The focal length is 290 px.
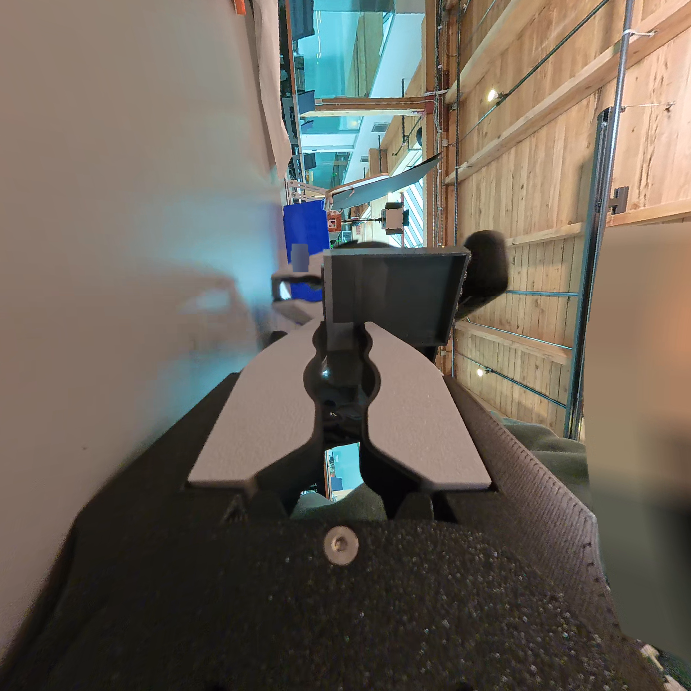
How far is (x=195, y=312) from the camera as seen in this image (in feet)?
0.403

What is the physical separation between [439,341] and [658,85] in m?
3.605

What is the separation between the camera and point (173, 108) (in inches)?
4.70

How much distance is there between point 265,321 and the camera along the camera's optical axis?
28.3 centimetres

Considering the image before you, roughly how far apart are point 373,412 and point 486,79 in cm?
585.7

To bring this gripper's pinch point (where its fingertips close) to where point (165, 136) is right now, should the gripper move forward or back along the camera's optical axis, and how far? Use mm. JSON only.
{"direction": "back", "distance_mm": 33}

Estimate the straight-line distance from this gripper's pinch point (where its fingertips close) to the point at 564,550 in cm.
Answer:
11.0

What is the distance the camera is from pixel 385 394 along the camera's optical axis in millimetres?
86

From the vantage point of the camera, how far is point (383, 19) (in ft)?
15.666

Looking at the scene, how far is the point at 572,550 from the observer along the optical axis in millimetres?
53

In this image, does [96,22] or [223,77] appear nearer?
[96,22]

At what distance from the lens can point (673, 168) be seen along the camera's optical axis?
6.921 ft

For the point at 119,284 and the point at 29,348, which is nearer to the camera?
the point at 29,348

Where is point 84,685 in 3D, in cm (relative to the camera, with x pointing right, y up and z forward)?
(-3.2, -4.2, 3.6)

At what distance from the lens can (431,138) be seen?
4.935 m

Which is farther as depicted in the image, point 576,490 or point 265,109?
point 265,109

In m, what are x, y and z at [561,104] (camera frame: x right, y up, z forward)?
(2.096, 2.337, 2.807)

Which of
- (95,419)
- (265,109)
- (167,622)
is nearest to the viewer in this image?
(167,622)

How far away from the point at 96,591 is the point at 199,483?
20mm

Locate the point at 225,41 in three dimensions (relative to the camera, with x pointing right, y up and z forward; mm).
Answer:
(-94, 239, 228)

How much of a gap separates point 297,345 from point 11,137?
3.11 inches

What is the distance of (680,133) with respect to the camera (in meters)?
2.054

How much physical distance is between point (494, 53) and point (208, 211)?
553.5cm

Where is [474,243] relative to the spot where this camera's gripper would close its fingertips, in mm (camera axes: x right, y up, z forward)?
(87, 59, 49)

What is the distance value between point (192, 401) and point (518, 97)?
5082mm

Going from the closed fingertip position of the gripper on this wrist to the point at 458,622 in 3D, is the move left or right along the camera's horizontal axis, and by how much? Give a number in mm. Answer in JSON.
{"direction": "right", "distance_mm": 17}

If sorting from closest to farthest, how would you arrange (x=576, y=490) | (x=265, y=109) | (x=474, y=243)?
(x=474, y=243) < (x=576, y=490) < (x=265, y=109)
